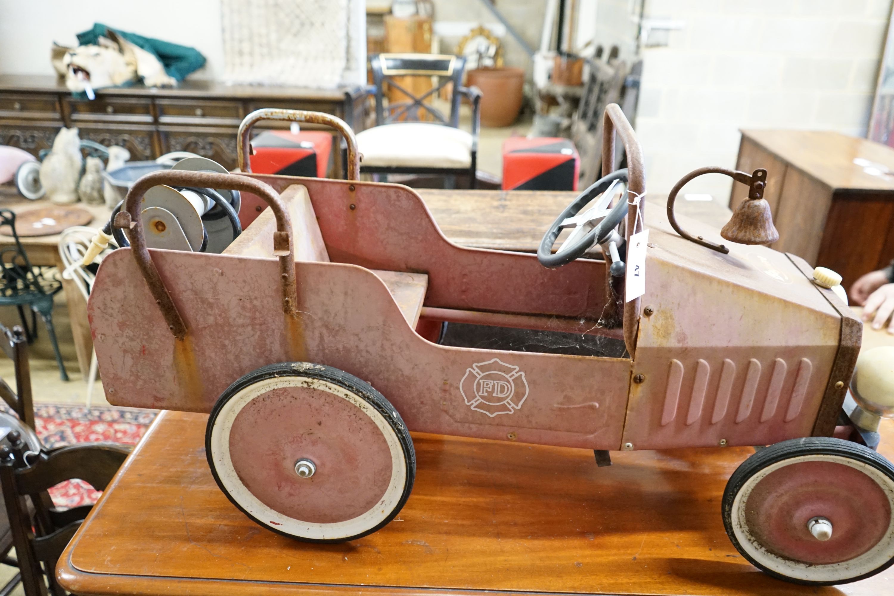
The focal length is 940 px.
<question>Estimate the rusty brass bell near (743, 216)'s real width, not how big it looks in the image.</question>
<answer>That'd be about 0.5 feet.</answer>
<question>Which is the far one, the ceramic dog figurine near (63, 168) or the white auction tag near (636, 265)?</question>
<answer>It's the ceramic dog figurine.</answer>
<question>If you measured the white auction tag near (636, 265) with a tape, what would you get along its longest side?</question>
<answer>0.3 feet end to end.</answer>
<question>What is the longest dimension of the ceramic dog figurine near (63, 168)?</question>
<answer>About 0.6 feet.</answer>
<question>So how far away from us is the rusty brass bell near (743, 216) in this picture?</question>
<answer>About 4.6 feet.</answer>
